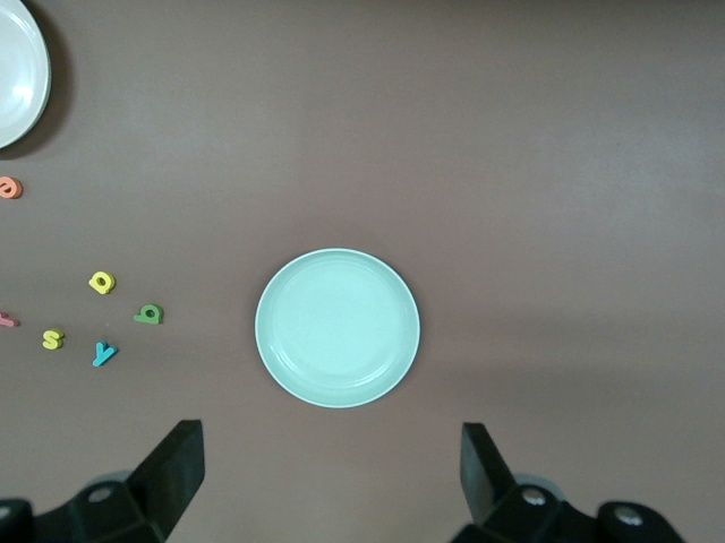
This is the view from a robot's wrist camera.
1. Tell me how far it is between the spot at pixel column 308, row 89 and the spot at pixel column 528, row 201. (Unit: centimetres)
~29.4 cm
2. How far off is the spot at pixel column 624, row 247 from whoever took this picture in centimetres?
~53.4 cm
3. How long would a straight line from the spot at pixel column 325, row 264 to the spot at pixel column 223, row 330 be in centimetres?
~15.9 cm
